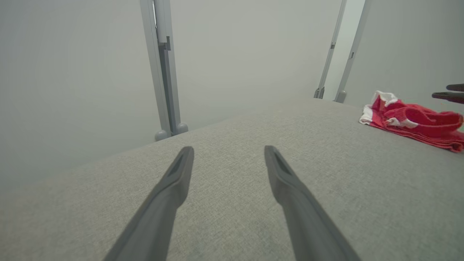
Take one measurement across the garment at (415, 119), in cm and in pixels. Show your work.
True size ≈ 6.0 cm
Opposite edges: (410, 138), (420, 105)
Apparent size = √((420 - 410)² + (138 - 105)²) = 34 px
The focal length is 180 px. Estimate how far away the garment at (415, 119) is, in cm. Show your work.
Distance from the camera = focal length × true size / apparent size = 180 × 6.0 / 34 = 31.8 cm
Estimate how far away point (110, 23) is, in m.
0.370
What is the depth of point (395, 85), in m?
0.806
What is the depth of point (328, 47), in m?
1.000
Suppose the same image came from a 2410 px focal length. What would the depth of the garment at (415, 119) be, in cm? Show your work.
Distance from the camera = focal length × true size / apparent size = 2410 × 6.0 / 34 = 425.3 cm
